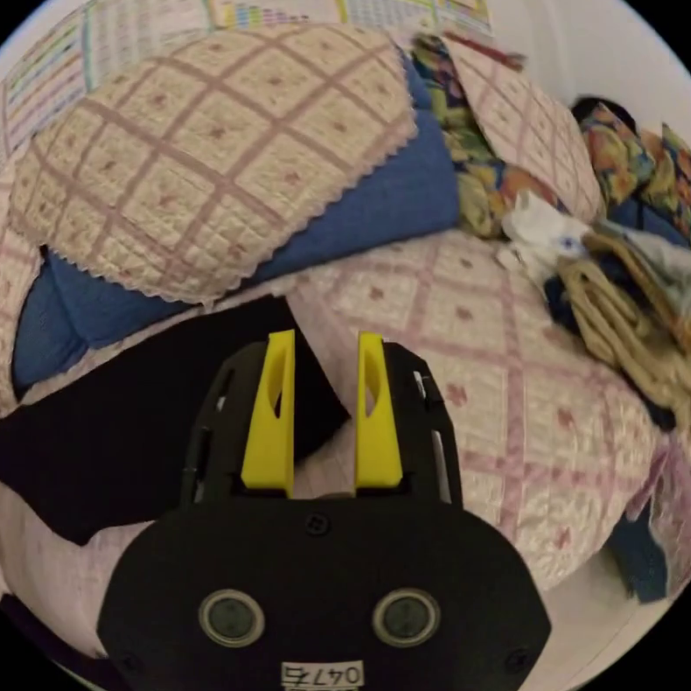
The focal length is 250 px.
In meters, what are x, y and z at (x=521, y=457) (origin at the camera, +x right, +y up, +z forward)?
(0.263, -0.168, 0.292)

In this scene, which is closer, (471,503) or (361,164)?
(471,503)

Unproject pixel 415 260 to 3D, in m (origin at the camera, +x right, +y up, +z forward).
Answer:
(0.191, 0.228, 0.622)

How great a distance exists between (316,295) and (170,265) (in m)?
0.338

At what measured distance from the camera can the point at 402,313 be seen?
510 millimetres

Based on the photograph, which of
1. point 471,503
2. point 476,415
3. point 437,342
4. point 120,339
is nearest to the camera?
point 471,503

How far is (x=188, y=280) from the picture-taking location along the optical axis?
0.476 m

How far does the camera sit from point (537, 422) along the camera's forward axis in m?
0.320

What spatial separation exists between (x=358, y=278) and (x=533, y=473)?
539 mm

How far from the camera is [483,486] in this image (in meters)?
0.277

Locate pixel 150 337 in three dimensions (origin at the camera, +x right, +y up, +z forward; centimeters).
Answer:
(-49.6, 1.7, 50.6)

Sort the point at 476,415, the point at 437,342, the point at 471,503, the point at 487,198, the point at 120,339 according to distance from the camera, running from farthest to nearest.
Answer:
the point at 487,198
the point at 120,339
the point at 437,342
the point at 476,415
the point at 471,503

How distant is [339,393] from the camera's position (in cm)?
37.2

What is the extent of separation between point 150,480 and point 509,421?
0.577 meters

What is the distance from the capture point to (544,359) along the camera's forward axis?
0.394 m

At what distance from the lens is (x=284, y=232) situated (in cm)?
49.3

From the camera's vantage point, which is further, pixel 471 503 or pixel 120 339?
pixel 120 339

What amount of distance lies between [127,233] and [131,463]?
47.1cm

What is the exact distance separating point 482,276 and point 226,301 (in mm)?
666

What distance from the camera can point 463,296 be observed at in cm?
53.0

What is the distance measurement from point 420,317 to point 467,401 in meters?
0.201

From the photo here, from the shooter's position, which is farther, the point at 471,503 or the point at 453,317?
the point at 453,317

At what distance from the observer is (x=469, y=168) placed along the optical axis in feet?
2.142
